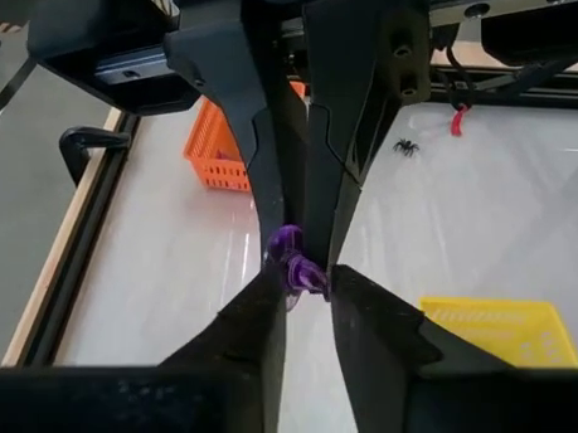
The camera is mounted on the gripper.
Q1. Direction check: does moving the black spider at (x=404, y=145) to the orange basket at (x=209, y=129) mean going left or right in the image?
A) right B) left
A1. B) left

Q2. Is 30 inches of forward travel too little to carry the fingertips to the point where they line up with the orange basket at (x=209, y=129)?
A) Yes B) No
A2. B) No

